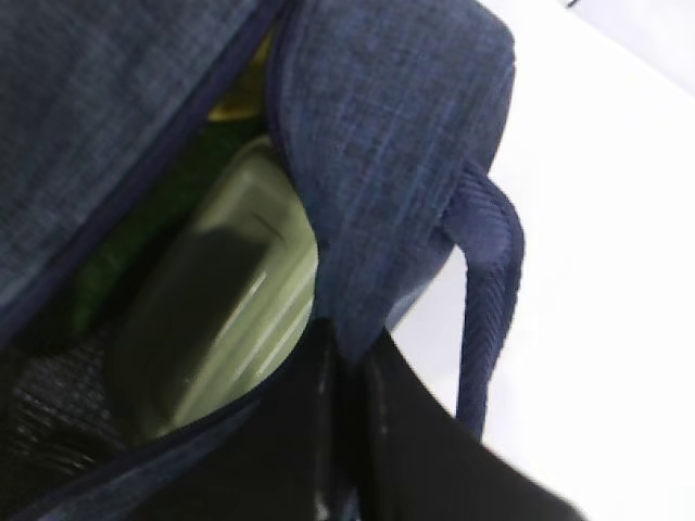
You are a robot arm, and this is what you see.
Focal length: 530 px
Q: How distant is the tabletop seen at (608, 271) from the surface at (533, 253)? (in inches) Format: JSON
A: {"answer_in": 2.4}
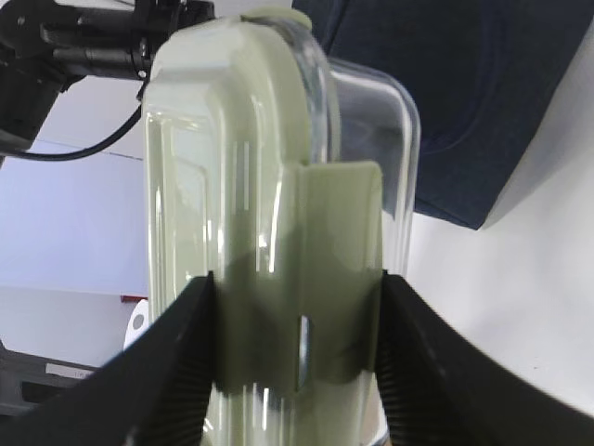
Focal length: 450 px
Q: How distant is the lunch box seen at (270, 232) from the surface at (543, 357)? (in inches) Format: JSON
A: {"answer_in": 12.2}
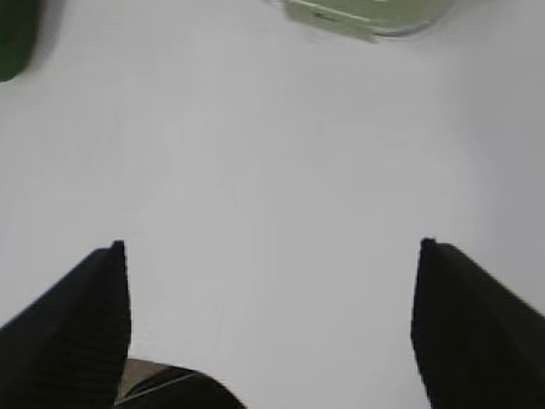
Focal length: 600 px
Q: How distant is the surface at (373, 108) from the surface at (165, 178)? (in inches) Format: JSON
A: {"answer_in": 5.1}
